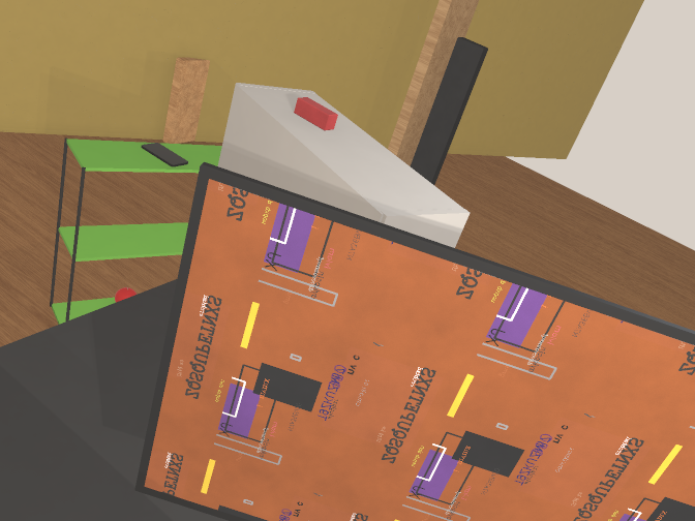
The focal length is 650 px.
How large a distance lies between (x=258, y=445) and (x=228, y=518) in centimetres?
11.4

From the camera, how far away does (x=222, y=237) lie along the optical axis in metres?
0.533

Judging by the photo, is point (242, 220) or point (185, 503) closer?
point (242, 220)

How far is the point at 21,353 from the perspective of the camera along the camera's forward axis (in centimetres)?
100.5

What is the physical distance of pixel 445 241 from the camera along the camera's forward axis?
91.1cm

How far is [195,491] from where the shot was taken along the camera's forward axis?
2.212 feet

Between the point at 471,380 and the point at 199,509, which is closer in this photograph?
the point at 471,380

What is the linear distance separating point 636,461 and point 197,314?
16.21 inches

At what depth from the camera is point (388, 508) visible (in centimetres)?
64.5

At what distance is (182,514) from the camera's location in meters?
0.847

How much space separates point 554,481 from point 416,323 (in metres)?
0.212

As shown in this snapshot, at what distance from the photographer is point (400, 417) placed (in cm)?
59.0

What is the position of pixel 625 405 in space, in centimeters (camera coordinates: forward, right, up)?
(54.8, 23.8, -12.5)

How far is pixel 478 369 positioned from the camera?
1.817 ft

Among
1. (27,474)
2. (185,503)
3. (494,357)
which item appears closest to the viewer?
(494,357)

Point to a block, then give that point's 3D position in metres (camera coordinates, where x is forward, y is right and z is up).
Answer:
[315,114], at (1.019, -0.049, 0.228)

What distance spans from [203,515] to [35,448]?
0.238m

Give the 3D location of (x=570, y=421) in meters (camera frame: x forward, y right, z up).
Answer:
(0.564, 0.196, -0.141)
